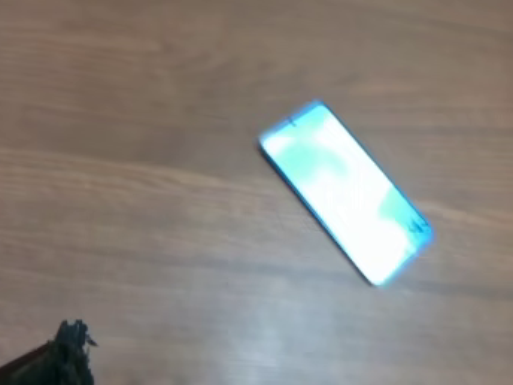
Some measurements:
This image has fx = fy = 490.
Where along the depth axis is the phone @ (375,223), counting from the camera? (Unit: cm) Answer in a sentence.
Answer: The phone @ (375,223) sits 41.6 cm from the camera.
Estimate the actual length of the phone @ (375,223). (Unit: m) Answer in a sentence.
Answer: Along its longest axis, the phone @ (375,223) measures 0.162 m.
